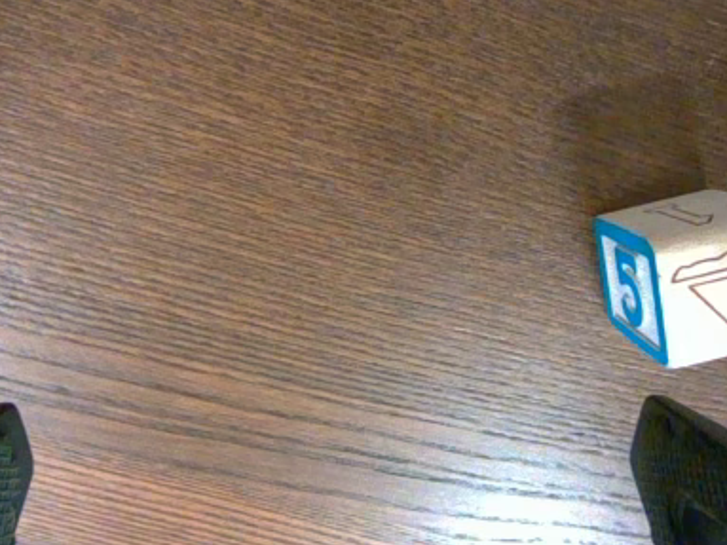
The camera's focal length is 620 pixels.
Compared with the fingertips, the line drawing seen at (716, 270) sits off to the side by eight centimetres right.
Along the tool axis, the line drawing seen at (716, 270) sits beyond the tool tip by four centimetres.
